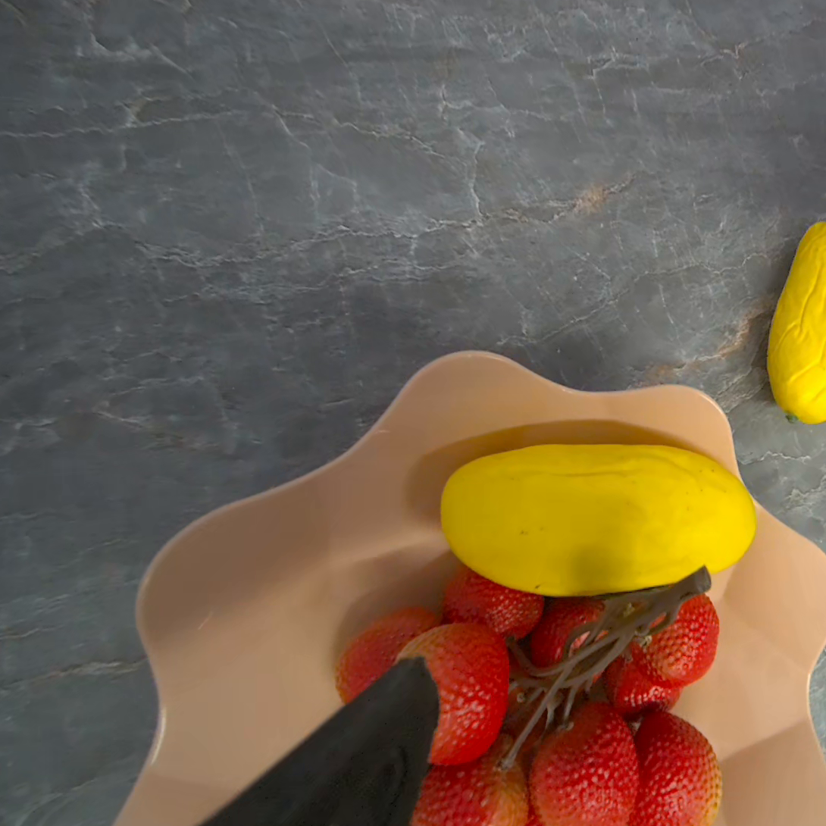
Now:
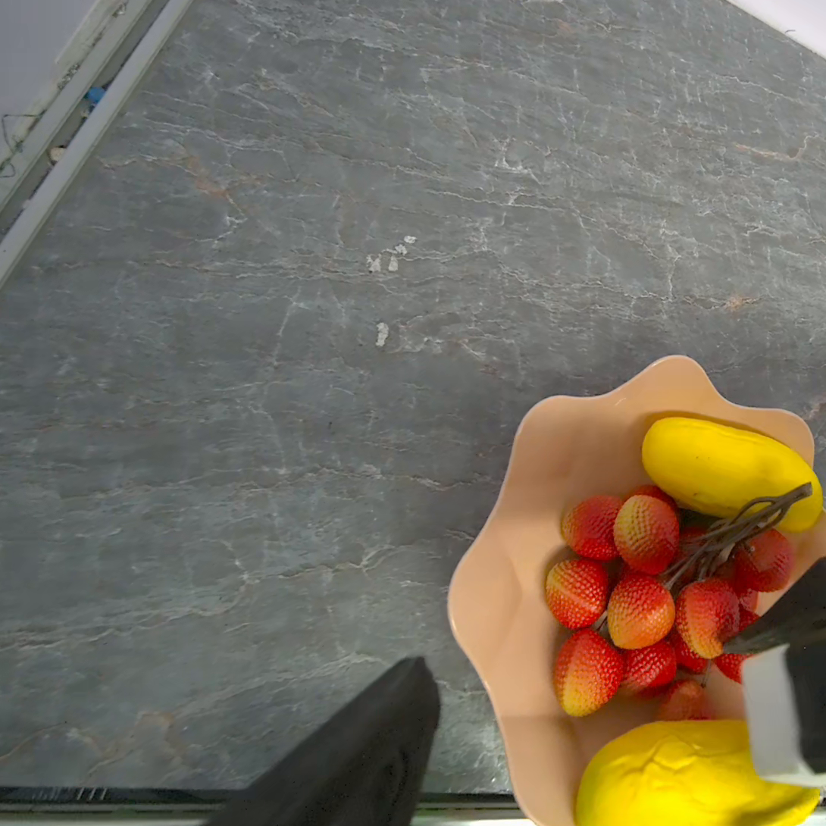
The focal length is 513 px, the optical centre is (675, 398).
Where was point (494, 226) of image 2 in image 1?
[107, 177]
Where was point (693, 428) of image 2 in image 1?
[510, 477]
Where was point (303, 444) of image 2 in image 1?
out of view
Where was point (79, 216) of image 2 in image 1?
out of view
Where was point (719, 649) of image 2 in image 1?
out of view
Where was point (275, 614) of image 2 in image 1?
out of view
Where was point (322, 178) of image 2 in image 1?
out of view
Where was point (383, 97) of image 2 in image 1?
out of view
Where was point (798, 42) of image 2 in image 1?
out of view
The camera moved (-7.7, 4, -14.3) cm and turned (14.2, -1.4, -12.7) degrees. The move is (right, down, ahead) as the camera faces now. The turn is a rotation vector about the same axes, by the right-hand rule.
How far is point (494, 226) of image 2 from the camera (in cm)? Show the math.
Same point in image 1: (107, 177)
Lens distortion: small, but non-square pixels can throw off triangulation
Estimated depth ≈ 38.2 cm
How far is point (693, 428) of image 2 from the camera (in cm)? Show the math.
Same point in image 1: (510, 477)
Lens distortion: small
With the camera's turn undone = (510, 477) rotated by (-14.2, 1.4, 12.7) degrees = (485, 572)
Shift in x = 485 - 693 = -208 px
Pixels from centre = 485 - 675 = -190 px
Depth = (focal length × move right - pixels from centre × move ahead) / shift = (513 × (-7.7) - (-190) × (-14.3)) / (-208) = (-3950.1 - 2717) / (-208) = -6667.1 / (-208) = 32.1 cm
